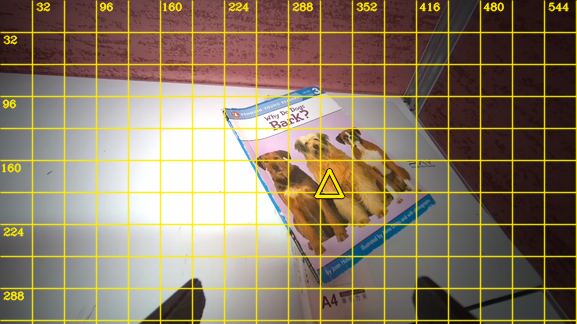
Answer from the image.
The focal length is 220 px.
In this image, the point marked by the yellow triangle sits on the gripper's right.
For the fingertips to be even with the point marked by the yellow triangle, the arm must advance 14.0 cm.
